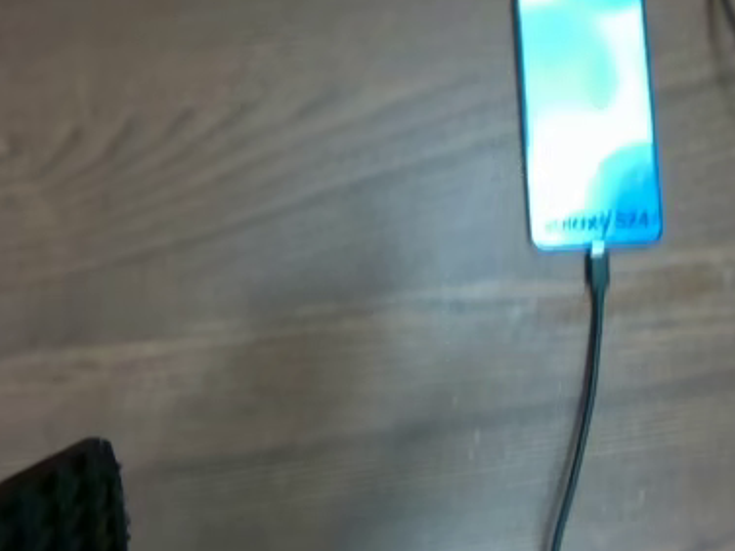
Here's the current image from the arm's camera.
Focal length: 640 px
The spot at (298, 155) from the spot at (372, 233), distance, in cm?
6.1
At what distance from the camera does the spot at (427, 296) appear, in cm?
35.7
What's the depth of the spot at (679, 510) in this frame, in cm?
34.5
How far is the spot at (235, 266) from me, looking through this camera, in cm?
36.3
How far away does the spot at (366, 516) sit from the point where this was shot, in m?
0.353
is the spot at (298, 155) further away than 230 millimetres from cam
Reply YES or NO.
YES
